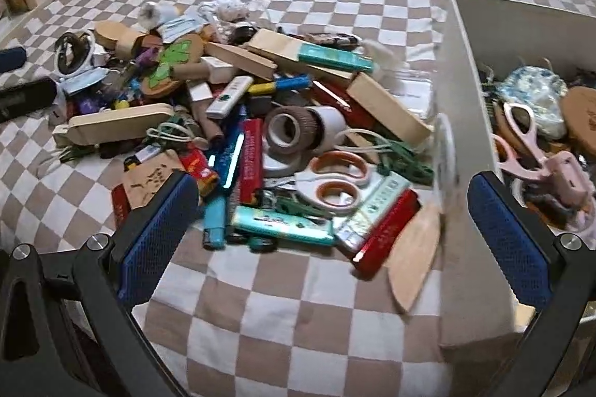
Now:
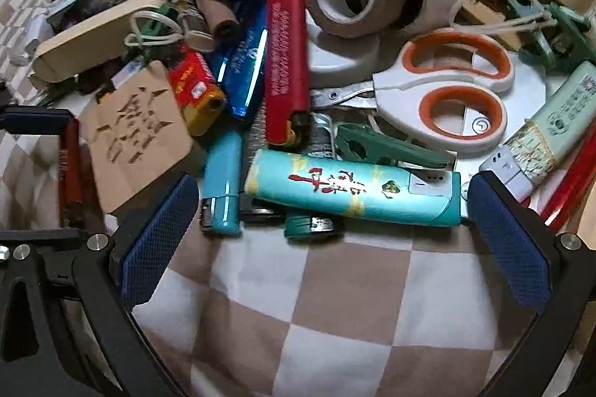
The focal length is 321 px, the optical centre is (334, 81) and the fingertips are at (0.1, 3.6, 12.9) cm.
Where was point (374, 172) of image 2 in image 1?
[292, 218]
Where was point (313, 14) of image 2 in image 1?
[266, 139]
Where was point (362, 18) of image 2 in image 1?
[291, 145]
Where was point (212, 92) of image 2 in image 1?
[213, 175]
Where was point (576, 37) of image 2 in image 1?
[405, 159]
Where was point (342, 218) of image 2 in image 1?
[276, 239]
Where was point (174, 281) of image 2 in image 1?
[181, 271]
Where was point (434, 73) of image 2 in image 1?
[325, 174]
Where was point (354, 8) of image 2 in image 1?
[288, 137]
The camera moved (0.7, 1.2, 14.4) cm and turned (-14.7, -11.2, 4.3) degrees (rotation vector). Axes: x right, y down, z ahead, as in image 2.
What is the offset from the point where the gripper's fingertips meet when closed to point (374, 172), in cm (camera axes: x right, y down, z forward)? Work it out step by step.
Same point in image 1: (292, 218)
Lens distortion: too large to triangulate
Depth by eye: about 11.3 cm
Right of the camera = (x - centre x) * depth / focal length = (374 - 334) * 11.3 / 321 = 1.4 cm
Down from the camera = (y - centre y) * depth / focal length = (172 - 81) * 11.3 / 321 = 3.2 cm
From the fingertips = (right, down, depth) - fingertips = (1.4, 3.2, 11.3) - (0.1, 3.6, 12.9) = (1.3, -0.4, -1.6) cm
Between the fingers? yes
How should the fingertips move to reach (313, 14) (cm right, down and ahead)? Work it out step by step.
Same point in image 1: (266, 139)
Lens distortion: too large to triangulate
Depth by eye: about 14.7 cm
Right of the camera = (x - centre x) * depth / focal length = (313 - 334) * 14.7 / 321 = -1.0 cm
Down from the camera = (y - centre y) * depth / focal length = (14 - 81) * 14.7 / 321 = -3.1 cm
From the fingertips = (right, down, depth) - fingertips = (-1.0, -3.1, 14.7) - (0.1, 3.6, 12.9) = (-1.1, -6.7, 1.8) cm
Between the fingers? no
